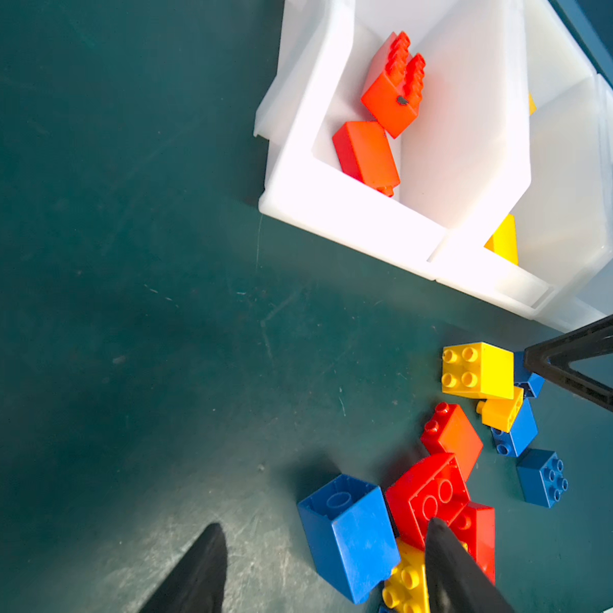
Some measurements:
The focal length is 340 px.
If the small blue plastic brick at column 342, row 514 slid steadily rightward across the picture while the small red lego at column 448, row 432 stayed put, would their side-to-side gap shrink at first? Yes.
From the camera's view, which side of the small blue plastic brick at column 342, row 514 faces away from the small red lego at column 448, row 432, left or right, so a sideways reach there won't hit the small red lego at column 448, row 432? Left.
